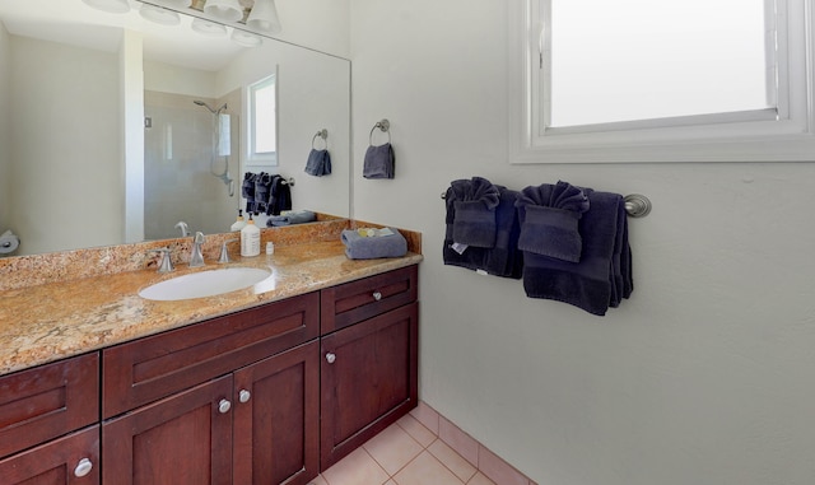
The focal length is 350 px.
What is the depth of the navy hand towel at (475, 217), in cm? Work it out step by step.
Edges: (475, 176), (475, 247)
True size ~ 26.0 cm
Size in pixels = 247 - 176 = 71 px
Distance = focal length * true size / size in pixels = 350 * 26.0 / 71 = 128.2 cm
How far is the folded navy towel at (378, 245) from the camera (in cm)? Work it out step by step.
Edges: (343, 244), (407, 241)
True size ~ 29.1 cm
Size in pixels = sqrt((407 - 343)**2 + (244 - 241)**2) = 64 px
Distance = focal length * true size / size in pixels = 350 * 29.1 / 64 = 159.1 cm
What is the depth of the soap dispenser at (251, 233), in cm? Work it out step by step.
Edges: (250, 214), (249, 257)
True size ~ 20.1 cm
Size in pixels = sqrt((250 - 249)**2 + (257 - 214)**2) = 43 px
Distance = focal length * true size / size in pixels = 350 * 20.1 / 43 = 163.6 cm
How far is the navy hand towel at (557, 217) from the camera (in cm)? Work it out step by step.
Edges: (560, 181), (560, 260)
True size ~ 23.7 cm
Size in pixels = 260 - 181 = 79 px
Distance = focal length * true size / size in pixels = 350 * 23.7 / 79 = 105.0 cm
